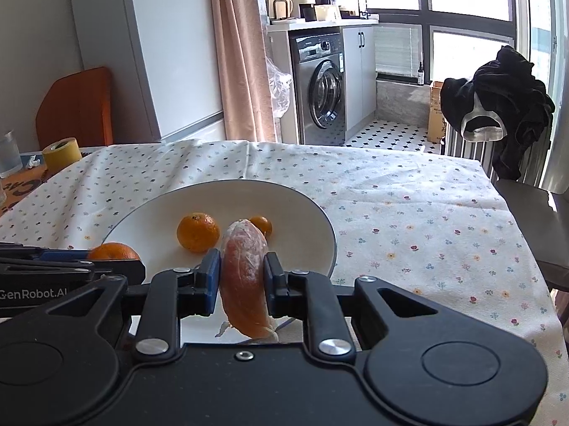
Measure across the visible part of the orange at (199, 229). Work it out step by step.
Real size ≈ 3.8 cm
Edges: (189, 250), (207, 214)
Apparent size = √((207 - 189)² + (250 - 214)²) = 40 px
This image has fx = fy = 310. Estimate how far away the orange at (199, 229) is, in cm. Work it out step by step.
Distance from the camera = focal length · real size / apparent size = 310 · 3.8 / 40 = 29.4 cm
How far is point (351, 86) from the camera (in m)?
2.14
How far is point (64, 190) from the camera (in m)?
0.46
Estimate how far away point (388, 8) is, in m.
2.19
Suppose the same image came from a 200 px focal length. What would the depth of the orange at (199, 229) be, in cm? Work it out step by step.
Distance from the camera = focal length · real size / apparent size = 200 · 3.8 / 40 = 19.0 cm
